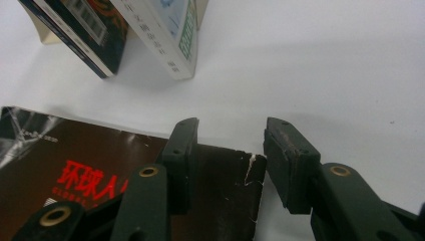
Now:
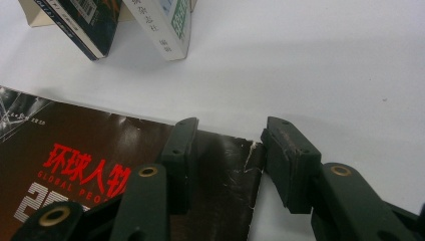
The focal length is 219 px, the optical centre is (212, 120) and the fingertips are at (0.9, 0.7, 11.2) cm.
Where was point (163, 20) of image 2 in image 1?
[171, 43]
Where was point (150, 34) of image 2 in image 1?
[159, 57]
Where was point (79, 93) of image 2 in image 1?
[90, 111]
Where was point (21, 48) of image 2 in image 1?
[35, 66]
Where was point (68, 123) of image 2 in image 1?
[80, 140]
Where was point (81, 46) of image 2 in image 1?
[92, 66]
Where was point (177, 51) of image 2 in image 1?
[185, 71]
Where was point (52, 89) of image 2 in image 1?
[64, 107]
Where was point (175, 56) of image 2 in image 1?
[183, 76]
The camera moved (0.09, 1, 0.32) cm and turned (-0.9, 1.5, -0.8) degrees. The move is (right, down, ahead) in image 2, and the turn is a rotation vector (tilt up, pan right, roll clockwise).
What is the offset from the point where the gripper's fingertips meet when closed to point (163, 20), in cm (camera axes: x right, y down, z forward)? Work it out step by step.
Same point in image 1: (171, 43)
Lens distortion: small
Without the rotation = (171, 43) rotated by (0.9, -1.5, 0.8) degrees = (166, 38)
Shift in y = 38 - 20 = 18 px
Pixels from centre = 38 - 120 = -82 px
Depth = (focal length * move down - pixels from centre * move ahead) / shift = (219 * 1 - (-82) * 0.32) / 18 = (219 - (-26.24)) / 18 = 245.24 / 18 = 13.6 cm
Right of the camera = (x - centre x) * depth / focal length = (163 - 212) * 13.6 / 219 = -3.0 cm
Down from the camera = (y - centre y) * depth / focal length = (20 - 120) * 13.6 / 219 = -6.2 cm
Offset = (right, down, depth) - fingertips = (-3.0, -6.2, 13.6) - (0.9, 0.7, 11.2) = (-3.9, -6.9, 2.4) cm
Would closing now pinch that exact spot? no
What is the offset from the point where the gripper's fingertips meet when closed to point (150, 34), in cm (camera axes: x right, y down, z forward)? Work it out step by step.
Same point in image 1: (159, 57)
Lens distortion: small
Without the rotation = (159, 57) rotated by (0.9, -1.5, 0.8) degrees = (154, 52)
Shift in y = 52 - 34 = 18 px
Pixels from centre = 52 - 120 = -68 px
Depth = (focal length * move down - pixels from centre * move ahead) / shift = (219 * 1 - (-68) * 0.32) / 18 = (219 - (-21.76)) / 18 = 240.76 / 18 = 13.4 cm
Right of the camera = (x - centre x) * depth / focal length = (150 - 212) * 13.4 / 219 = -3.8 cm
Down from the camera = (y - centre y) * depth / focal length = (34 - 120) * 13.4 / 219 = -5.3 cm
Offset = (right, down, depth) - fingertips = (-3.8, -5.3, 13.4) - (0.9, 0.7, 11.2) = (-4.7, -6.0, 2.2) cm
Would closing now pinch that exact spot? no
